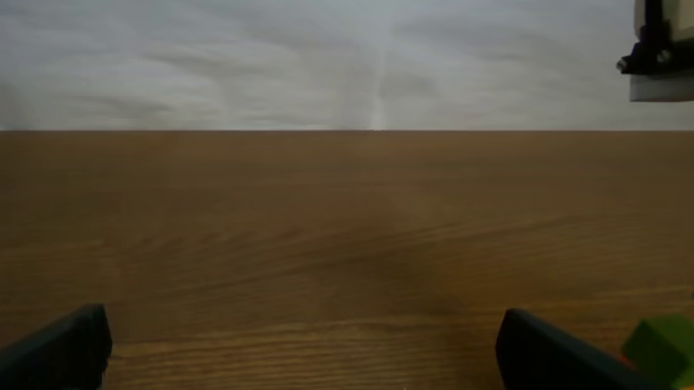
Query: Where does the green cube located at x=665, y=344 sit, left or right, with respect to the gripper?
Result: right
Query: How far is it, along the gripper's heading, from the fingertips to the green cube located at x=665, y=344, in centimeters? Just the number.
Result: 9.7
